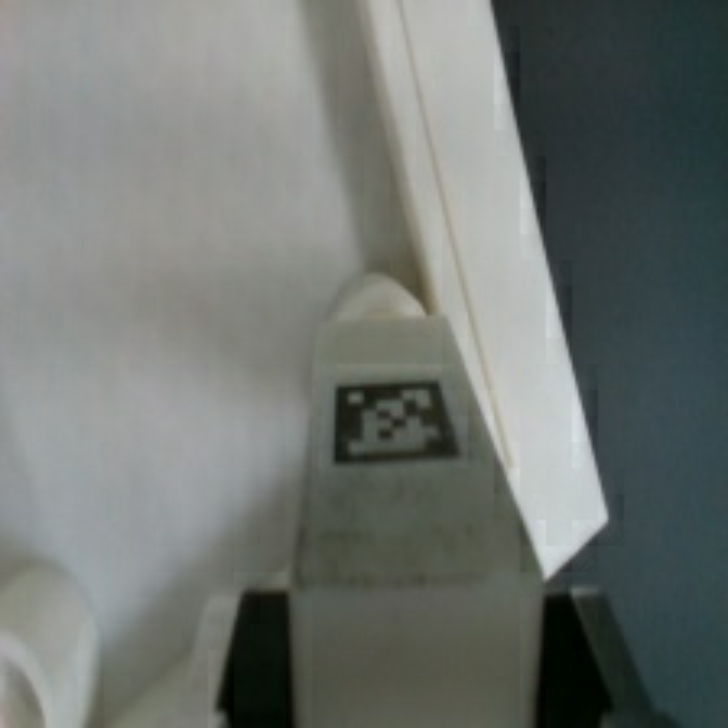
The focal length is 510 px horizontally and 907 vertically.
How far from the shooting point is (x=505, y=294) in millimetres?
132

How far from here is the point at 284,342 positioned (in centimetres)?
15.6

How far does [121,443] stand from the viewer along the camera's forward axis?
0.512ft

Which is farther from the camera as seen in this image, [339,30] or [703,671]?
[703,671]

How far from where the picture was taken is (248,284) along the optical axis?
15.4cm

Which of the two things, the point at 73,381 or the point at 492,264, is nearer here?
the point at 492,264

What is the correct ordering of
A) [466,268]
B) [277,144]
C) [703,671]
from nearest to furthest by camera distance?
[466,268], [277,144], [703,671]

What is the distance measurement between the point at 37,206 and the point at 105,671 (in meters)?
0.08

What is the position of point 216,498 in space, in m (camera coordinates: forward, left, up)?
(0.159, 0.047, -0.024)

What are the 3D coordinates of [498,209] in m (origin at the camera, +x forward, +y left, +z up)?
(0.131, -0.033, 0.021)

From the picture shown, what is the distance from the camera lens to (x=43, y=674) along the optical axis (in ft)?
0.45

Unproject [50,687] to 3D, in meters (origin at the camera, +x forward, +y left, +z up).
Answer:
(0.137, 0.085, -0.049)

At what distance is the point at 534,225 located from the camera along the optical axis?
131 mm

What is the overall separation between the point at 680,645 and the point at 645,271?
0.237 ft

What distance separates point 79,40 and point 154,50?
0.069 ft

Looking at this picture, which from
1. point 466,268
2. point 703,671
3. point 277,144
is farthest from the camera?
point 703,671

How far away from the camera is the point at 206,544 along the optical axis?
6.29 inches

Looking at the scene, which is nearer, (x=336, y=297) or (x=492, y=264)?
(x=492, y=264)

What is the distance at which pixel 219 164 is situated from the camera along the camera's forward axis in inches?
5.95

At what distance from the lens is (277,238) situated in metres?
0.15

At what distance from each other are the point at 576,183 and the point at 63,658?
0.556ft

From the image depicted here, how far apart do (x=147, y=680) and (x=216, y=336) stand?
65 millimetres

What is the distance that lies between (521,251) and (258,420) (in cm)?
8.2
